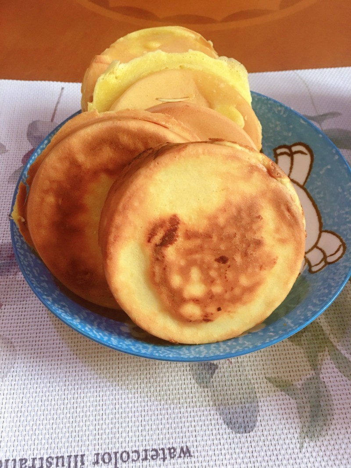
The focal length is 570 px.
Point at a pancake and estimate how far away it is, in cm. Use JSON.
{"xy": [202, 240], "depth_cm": 27.6}
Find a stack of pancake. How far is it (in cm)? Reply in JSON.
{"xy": [166, 194], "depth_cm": 26.6}
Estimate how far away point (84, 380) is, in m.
0.29
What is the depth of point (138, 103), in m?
0.31
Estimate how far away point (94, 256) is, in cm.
29.6
